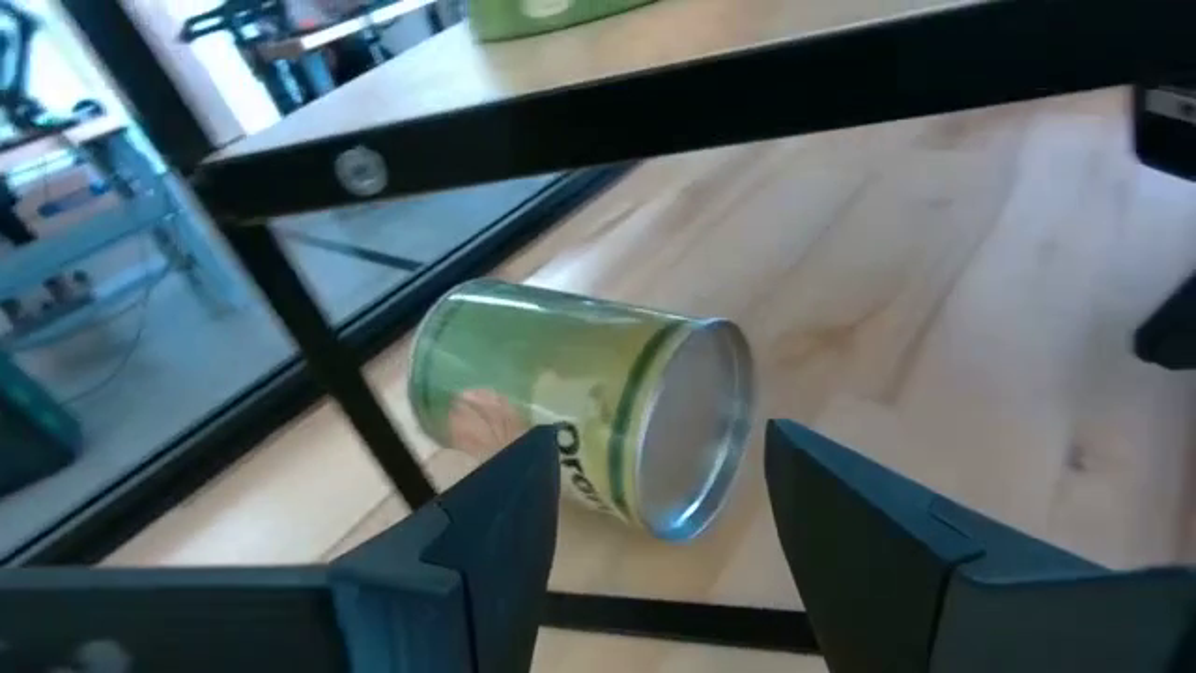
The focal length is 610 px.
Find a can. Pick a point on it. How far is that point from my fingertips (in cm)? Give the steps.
Where the fingertips would meet: pixel (660, 449), depth ≈ 11.0 cm
Can: pixel (645, 457), depth ≈ 16.6 cm
Ahead = object depth - fingertip depth = 16.6 - 11.0 = 5.6 cm
Right of the fingertips ≈ 0.1 cm
Down from the fingertips ≈ 1.2 cm
Distance = √(ahead² + right² + down²) = √(5.6² + 0.1² + 1.2²) = 5.7 cm
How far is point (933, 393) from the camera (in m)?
0.21
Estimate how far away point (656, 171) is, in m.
0.44
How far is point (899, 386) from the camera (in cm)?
22.0
